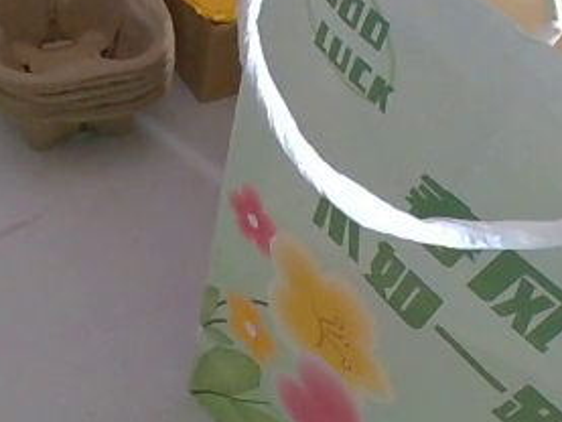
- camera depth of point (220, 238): 0.271 m
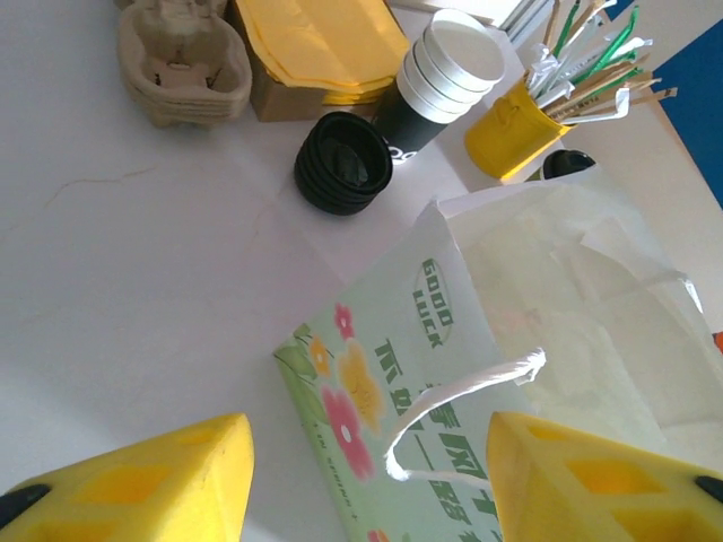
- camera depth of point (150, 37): 0.387 m
